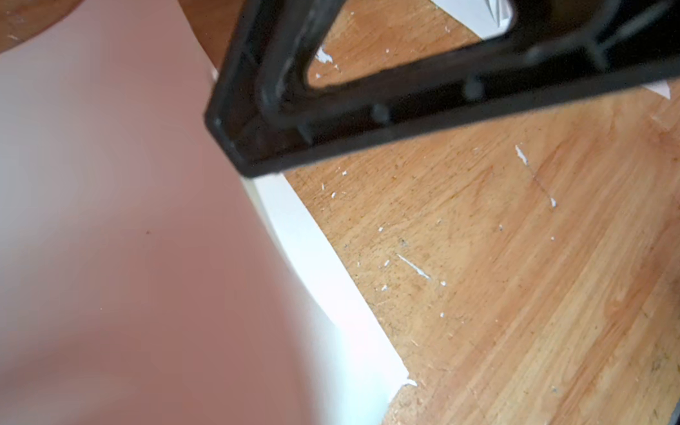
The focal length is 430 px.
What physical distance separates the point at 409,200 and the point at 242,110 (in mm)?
144

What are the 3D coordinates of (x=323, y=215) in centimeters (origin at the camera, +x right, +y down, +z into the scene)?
(-0.8, 0.2, 20.2)

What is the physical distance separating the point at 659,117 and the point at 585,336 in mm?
186

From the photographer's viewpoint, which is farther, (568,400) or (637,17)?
(568,400)

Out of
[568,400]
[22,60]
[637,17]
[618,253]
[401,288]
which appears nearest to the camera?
[637,17]

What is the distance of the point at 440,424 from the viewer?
7.99 inches

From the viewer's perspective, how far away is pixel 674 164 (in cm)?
34.4

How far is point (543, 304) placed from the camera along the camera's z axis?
25.1 centimetres

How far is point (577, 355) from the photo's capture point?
25.4 centimetres

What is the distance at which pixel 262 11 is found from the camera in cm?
8.1

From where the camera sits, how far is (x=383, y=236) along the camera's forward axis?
0.21 metres

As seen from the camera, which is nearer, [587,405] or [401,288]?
[401,288]

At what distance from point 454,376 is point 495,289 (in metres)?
0.05

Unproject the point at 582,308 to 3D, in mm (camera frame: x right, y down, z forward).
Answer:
(143, 55, 265)

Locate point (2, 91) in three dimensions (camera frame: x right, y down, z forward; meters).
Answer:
(-0.124, -0.041, 0.154)

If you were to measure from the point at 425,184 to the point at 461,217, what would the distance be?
0.03m

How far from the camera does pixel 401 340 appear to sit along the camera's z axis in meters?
0.20

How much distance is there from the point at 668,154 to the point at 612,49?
344 millimetres

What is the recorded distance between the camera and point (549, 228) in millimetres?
268

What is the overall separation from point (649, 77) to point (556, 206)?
22.7cm

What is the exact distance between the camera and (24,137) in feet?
0.50

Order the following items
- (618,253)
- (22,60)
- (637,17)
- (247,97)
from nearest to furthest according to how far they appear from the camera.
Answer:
(637,17)
(247,97)
(22,60)
(618,253)
